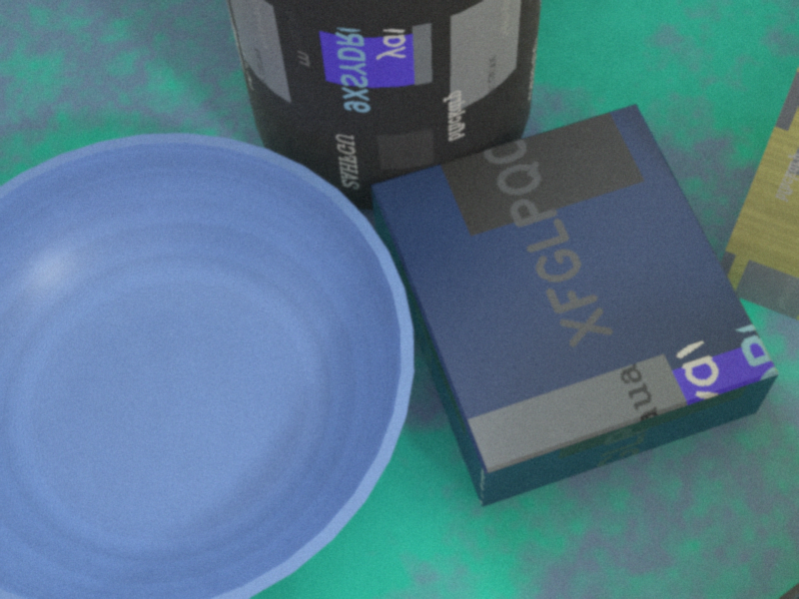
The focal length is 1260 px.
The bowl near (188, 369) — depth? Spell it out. Thirteen inches
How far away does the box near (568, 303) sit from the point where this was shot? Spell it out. Twelve inches
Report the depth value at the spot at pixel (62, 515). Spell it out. Twelve inches
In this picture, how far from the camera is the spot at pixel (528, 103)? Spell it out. Fourteen inches
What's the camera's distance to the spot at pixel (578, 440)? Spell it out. Twelve inches
